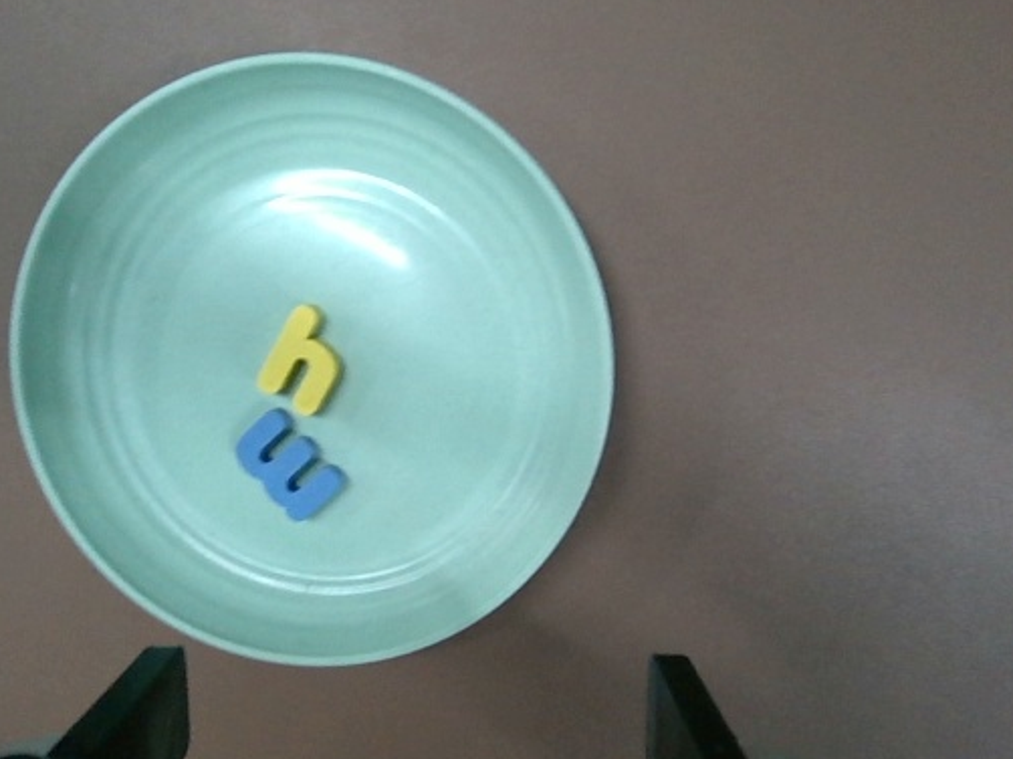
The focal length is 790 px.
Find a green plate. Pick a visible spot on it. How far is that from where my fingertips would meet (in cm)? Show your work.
Where the fingertips would meet: at (419, 692), depth ≈ 16.4 cm
Green plate: at (483, 267), depth ≈ 26.2 cm
Ahead = object depth - fingertip depth = 26.2 - 16.4 = 9.8 cm
Right of the fingertips ≈ 1.5 cm
Down from the fingertips ≈ -10.5 cm
Straight-line distance = sqrt(ahead^2 + right^2 + down^2) = sqrt(9.8^2 + 1.5^2 + (-10.5)^2) = 14.4 cm
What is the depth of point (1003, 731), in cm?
27.4
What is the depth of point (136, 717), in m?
0.127
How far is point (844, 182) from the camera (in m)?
0.255
